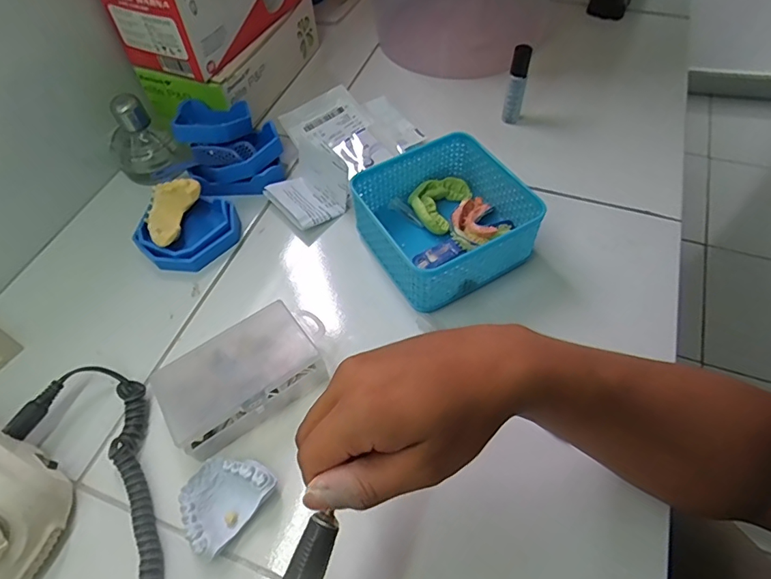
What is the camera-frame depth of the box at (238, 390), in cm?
37.2
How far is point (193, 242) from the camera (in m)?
0.45
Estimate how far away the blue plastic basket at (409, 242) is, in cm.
42.8
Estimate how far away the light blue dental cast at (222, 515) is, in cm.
33.0
